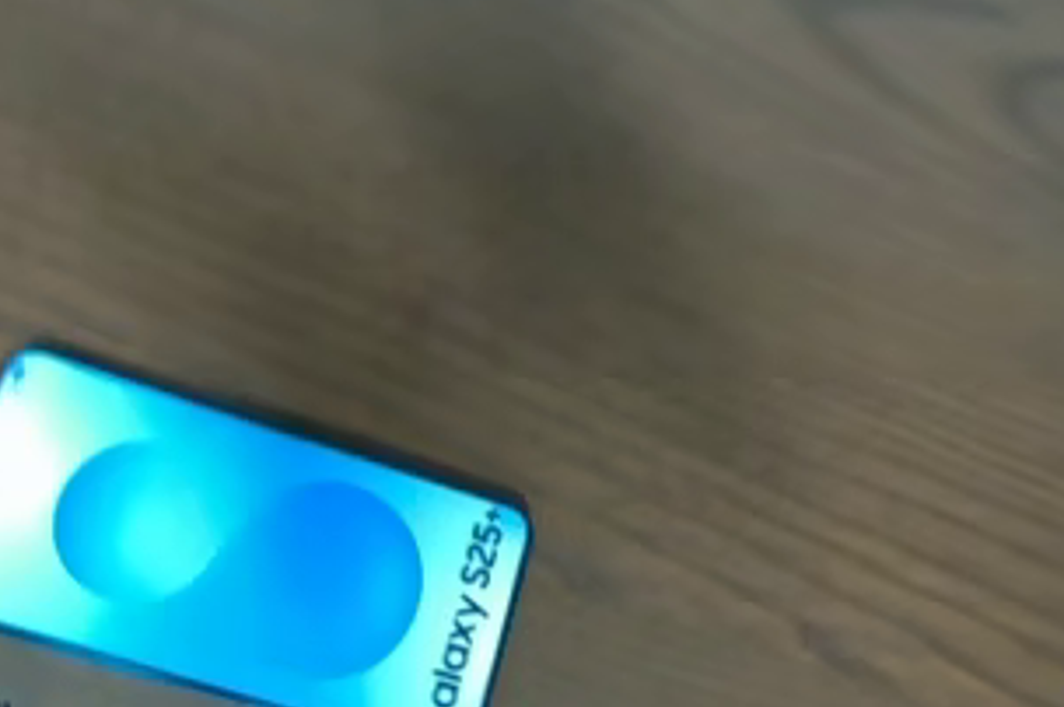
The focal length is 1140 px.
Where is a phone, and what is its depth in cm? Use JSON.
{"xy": [204, 544], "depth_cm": 31.3}
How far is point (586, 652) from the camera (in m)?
0.340
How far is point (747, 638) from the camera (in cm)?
35.5
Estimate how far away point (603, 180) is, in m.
0.392
